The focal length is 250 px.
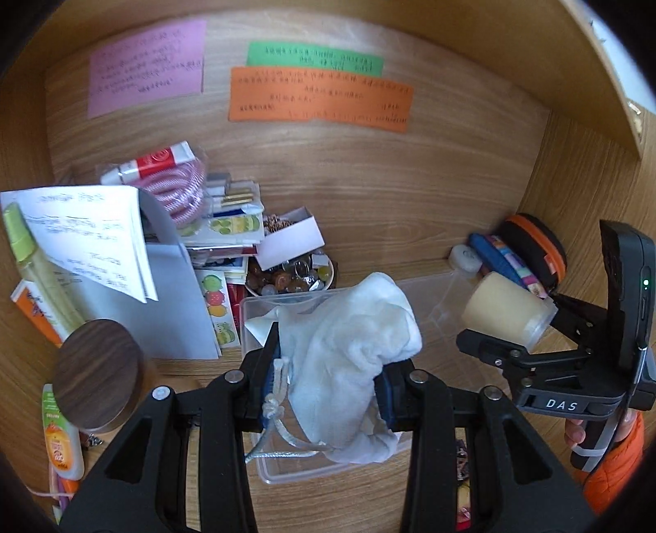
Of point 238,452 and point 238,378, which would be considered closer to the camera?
point 238,452

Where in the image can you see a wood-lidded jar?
[99,372]

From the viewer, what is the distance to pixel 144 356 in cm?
13.4

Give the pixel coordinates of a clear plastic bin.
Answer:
(286, 467)

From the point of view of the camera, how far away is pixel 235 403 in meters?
0.069

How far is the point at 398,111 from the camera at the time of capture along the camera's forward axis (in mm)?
253

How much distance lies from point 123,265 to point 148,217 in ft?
0.116

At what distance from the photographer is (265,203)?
291mm

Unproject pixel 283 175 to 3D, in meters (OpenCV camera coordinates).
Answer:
(-0.052, -0.104, 0.276)

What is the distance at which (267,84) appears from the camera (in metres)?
0.203

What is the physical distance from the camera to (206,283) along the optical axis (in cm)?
20.2

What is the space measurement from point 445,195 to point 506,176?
14.8 cm

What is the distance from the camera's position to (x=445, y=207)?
14.37 inches

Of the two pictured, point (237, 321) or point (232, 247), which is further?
point (237, 321)

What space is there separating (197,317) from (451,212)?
39.0 cm

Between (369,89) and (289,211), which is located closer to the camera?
(369,89)

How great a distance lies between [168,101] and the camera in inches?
7.04

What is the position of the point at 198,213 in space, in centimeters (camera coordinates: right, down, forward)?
(-11.0, -4.4, 19.0)

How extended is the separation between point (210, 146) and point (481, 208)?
16.97 inches

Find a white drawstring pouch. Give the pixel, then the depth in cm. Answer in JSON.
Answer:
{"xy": [352, 349], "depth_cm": 8.0}
